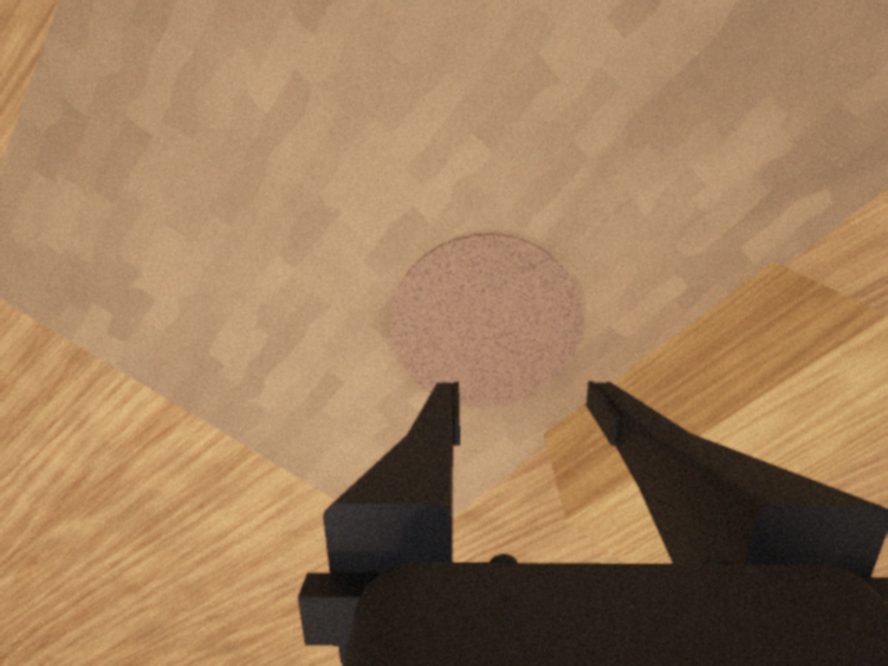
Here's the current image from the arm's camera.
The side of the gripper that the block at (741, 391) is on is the right.
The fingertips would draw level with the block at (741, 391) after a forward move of 0.9 inches.
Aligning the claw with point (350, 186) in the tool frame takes 2.9 inches left and 2.9 inches up.
